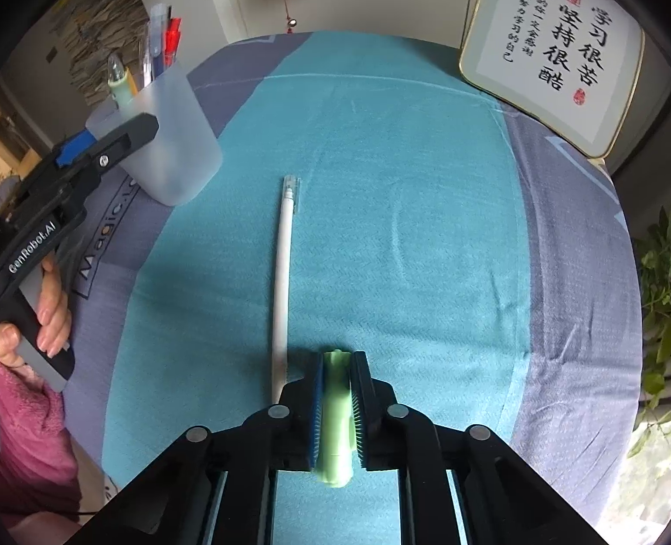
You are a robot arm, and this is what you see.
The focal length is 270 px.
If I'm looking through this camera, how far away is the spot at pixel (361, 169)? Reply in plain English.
Seen from the camera, the spot at pixel (361, 169) lies at a depth of 17.2 centimetres.

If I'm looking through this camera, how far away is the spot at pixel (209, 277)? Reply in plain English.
Seen from the camera, the spot at pixel (209, 277) lies at a depth of 15.0 centimetres.

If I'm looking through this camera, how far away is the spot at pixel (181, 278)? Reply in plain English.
Seen from the camera, the spot at pixel (181, 278) lies at a depth of 15.1 centimetres.

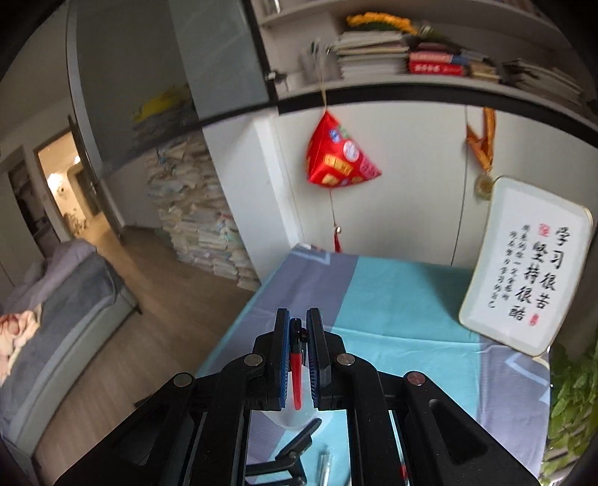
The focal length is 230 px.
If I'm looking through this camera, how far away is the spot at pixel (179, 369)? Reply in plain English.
Seen from the camera, the spot at pixel (179, 369) lies at a depth of 89.6 centimetres.

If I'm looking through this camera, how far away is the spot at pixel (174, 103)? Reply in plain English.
Seen from the camera, the spot at pixel (174, 103) lies at a depth of 47.2 centimetres.

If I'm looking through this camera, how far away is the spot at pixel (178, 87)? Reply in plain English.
Seen from the camera, the spot at pixel (178, 87) lies at a depth of 47.2 centimetres.

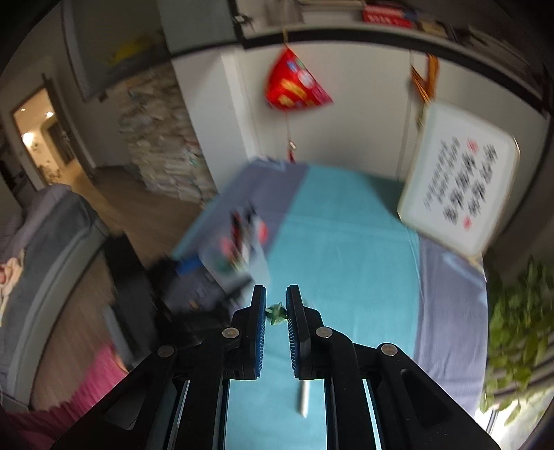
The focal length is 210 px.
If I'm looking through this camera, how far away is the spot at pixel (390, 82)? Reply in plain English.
Seen from the camera, the spot at pixel (390, 82) lies at a depth of 40.4 centimetres.

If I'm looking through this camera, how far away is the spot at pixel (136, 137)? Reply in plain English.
Seen from the camera, the spot at pixel (136, 137) lies at a depth of 109.3 centimetres.

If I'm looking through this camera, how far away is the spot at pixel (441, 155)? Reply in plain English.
Seen from the camera, the spot at pixel (441, 155) lies at a depth of 25.9 centimetres.

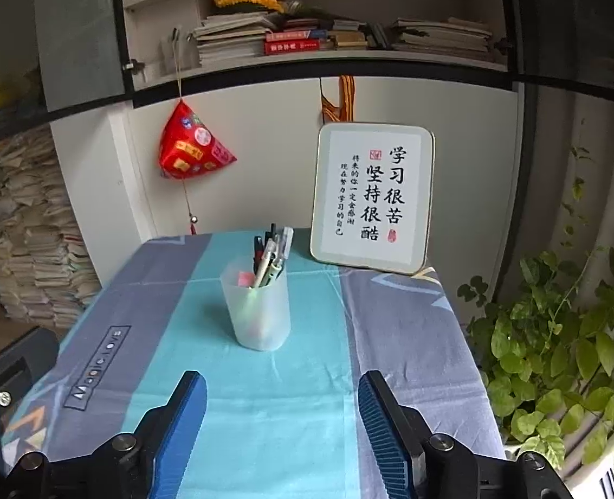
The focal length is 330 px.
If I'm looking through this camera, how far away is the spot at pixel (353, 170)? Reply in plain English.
Seen from the camera, the spot at pixel (353, 170) lies at a depth of 53.8 centimetres.

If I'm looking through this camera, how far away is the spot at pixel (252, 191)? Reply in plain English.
Seen from the camera, the spot at pixel (252, 191) lies at a depth of 87.8 centimetres.

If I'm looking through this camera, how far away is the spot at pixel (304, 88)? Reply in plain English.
Seen from the camera, the spot at pixel (304, 88) lies at a depth of 74.6 centimetres.

